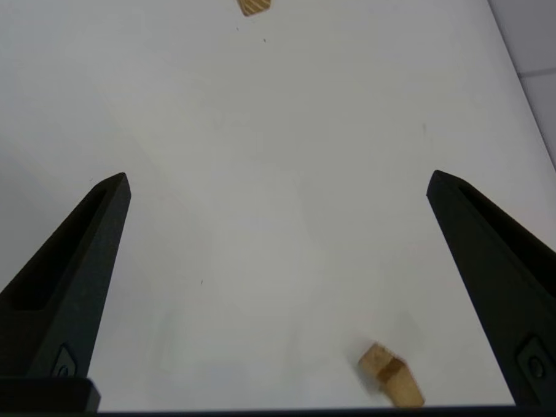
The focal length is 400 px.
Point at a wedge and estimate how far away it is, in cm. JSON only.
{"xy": [391, 377], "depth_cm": 38.8}
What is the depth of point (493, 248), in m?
0.091
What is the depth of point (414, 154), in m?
0.420
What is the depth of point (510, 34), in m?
0.443
